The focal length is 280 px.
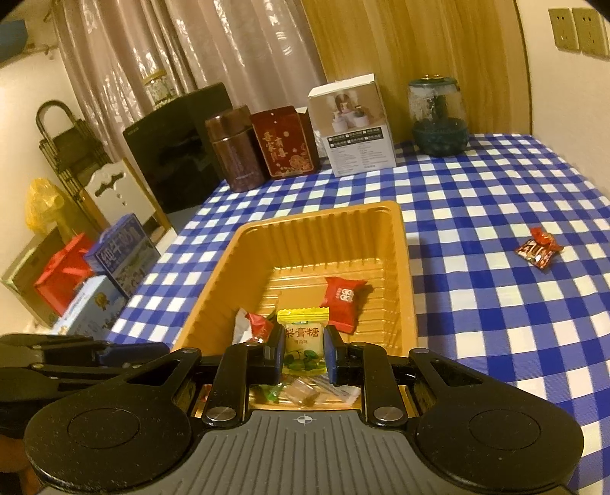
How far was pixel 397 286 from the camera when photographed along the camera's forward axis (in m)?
0.230

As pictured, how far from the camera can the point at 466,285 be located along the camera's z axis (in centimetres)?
27.3

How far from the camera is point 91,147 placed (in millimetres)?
1635

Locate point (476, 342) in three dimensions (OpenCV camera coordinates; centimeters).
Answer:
(15.8, 7.2, 22.1)

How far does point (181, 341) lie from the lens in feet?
0.804

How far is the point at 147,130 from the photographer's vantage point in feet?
2.521

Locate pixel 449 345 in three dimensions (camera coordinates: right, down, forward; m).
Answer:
(0.133, 0.075, 0.229)

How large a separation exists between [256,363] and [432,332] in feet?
0.693

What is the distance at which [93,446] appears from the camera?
0.036m

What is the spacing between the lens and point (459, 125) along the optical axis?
1.505 ft

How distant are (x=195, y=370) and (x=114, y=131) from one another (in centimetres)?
226.3

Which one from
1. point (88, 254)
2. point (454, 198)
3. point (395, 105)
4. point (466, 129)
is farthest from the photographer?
point (88, 254)

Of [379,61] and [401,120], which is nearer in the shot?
[379,61]

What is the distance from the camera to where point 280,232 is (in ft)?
1.214

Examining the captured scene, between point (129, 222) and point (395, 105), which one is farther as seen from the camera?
point (129, 222)

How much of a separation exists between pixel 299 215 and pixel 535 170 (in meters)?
0.460

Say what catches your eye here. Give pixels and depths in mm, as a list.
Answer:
- checked bench (496, 305): 240 mm
- yellow-green candy packet (304, 345): 138 mm

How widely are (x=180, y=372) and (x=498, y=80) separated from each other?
0.770m
